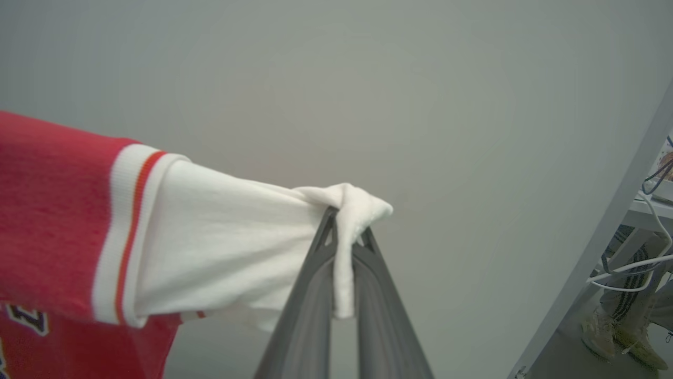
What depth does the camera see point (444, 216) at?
Roughly 38.1 cm from the viewpoint.
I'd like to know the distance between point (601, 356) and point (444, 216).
That's roughly 148.0 cm.
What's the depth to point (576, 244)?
Approximately 36.9 cm.
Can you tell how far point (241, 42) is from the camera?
Its depth is about 33.7 cm.
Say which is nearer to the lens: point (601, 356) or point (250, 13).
Pretty sure it's point (250, 13).
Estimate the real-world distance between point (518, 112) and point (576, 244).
Around 22.2 cm.
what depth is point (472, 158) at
It's roughly 35.1 cm from the lens.
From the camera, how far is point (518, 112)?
Point (518, 112) sits about 32.6 cm away.
